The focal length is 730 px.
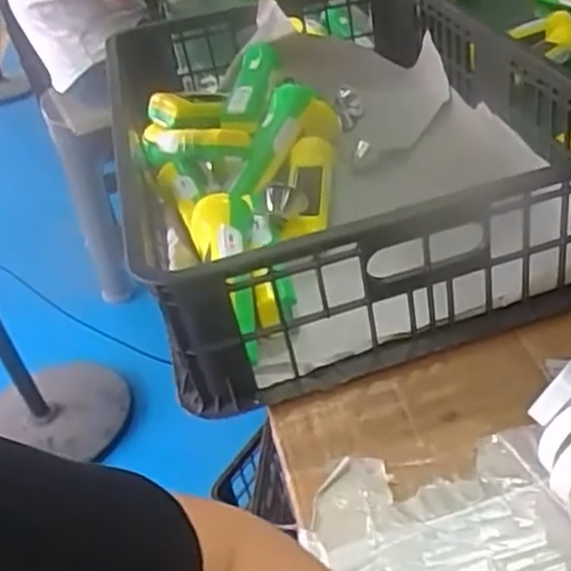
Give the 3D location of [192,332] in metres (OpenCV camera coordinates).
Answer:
(-0.062, 0.032, 0.509)

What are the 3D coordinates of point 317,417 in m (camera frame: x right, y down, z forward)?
(0.024, 0.096, 0.533)

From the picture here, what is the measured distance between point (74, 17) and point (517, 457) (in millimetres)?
1497

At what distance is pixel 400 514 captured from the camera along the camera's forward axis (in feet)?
1.477

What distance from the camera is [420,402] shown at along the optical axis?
20.61 inches

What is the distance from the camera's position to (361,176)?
0.822m

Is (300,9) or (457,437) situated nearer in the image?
(457,437)

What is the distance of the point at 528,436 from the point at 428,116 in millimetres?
521

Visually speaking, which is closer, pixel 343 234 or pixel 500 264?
pixel 343 234

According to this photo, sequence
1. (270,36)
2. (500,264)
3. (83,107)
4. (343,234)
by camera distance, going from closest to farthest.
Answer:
(343,234) < (500,264) < (270,36) < (83,107)

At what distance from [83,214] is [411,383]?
1.596 meters

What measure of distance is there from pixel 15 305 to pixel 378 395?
111.9 centimetres

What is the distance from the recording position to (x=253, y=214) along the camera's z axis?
0.651 meters

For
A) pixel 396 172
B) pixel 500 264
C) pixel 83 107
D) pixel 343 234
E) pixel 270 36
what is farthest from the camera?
pixel 83 107

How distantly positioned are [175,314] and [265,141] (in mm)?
315

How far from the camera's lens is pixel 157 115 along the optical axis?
0.811 metres

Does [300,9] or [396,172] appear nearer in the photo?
[396,172]

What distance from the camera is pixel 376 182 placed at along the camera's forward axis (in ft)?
2.692

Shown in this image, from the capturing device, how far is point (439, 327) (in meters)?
0.569

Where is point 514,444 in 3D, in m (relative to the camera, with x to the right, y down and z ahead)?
(0.154, 0.108, 0.478)

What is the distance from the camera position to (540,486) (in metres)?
0.446

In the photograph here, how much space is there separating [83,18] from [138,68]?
75.5 centimetres

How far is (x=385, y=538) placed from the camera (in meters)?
0.439
